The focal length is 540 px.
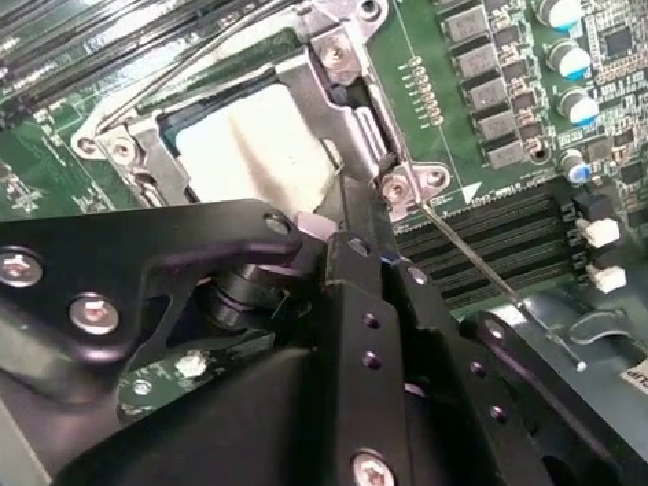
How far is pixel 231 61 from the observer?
15.2 centimetres

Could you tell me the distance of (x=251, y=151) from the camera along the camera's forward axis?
6.33 inches

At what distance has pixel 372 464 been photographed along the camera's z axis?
64 millimetres

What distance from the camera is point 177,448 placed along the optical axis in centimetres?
6.2

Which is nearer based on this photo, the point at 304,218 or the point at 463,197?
the point at 304,218

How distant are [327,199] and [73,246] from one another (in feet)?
0.289

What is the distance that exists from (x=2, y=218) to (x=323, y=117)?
0.393ft

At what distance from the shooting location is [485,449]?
0.250 feet

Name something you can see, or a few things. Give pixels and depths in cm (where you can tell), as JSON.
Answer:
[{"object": "thin wire lever", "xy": [496, 275]}, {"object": "cpu", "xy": [251, 146], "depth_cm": 15.9}]

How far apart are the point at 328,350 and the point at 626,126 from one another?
13.4 centimetres

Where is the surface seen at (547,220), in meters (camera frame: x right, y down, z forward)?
(0.073, -0.007, 0.179)

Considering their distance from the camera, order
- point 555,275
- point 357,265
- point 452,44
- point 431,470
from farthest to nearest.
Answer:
point 555,275
point 452,44
point 357,265
point 431,470

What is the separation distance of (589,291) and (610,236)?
3.8 cm

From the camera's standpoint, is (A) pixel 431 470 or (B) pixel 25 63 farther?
(B) pixel 25 63

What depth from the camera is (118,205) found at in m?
0.181

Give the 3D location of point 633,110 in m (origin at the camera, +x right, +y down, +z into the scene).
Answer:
(0.092, -0.040, 0.162)

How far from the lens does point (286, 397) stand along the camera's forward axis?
78 mm

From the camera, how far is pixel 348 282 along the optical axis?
101 millimetres
